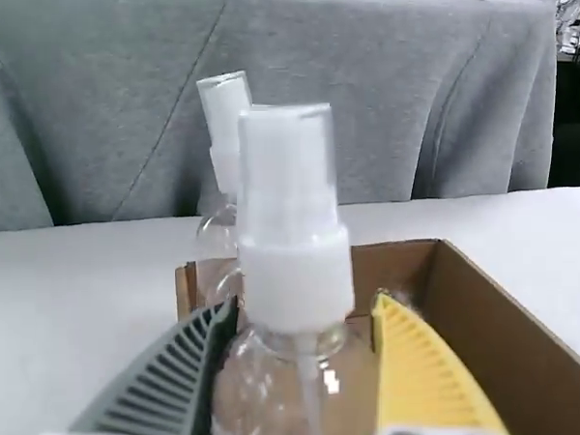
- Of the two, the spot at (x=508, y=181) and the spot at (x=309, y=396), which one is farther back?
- the spot at (x=508, y=181)
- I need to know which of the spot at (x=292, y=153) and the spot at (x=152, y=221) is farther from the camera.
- the spot at (x=152, y=221)
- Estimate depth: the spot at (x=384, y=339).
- 0.103 m
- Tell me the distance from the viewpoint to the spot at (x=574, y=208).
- 0.426 m
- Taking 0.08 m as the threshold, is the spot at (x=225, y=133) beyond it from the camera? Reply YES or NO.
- YES
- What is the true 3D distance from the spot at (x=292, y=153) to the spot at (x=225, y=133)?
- 0.082 m
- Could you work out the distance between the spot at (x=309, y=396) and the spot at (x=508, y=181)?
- 0.412 m
